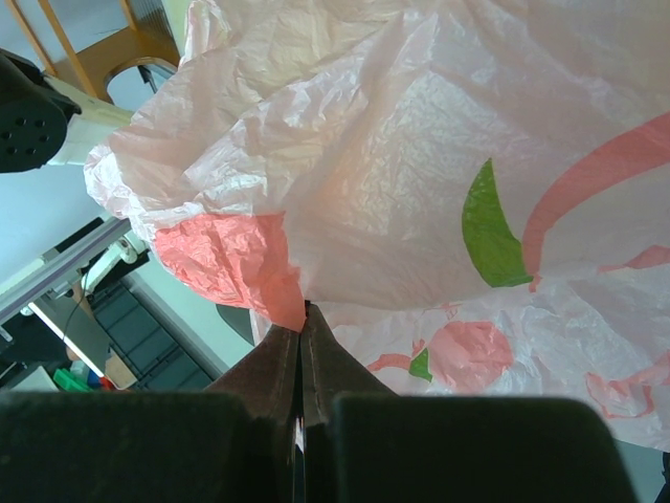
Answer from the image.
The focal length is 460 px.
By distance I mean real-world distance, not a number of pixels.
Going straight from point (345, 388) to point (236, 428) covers 4.8 cm.
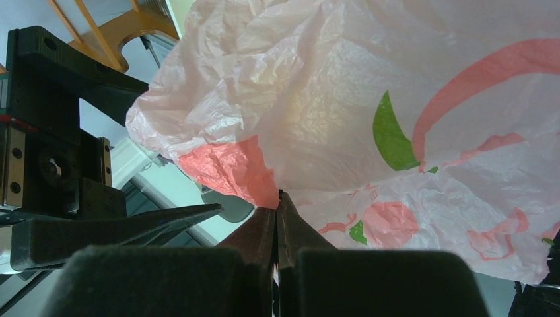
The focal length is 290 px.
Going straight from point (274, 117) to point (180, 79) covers 4.9 cm.
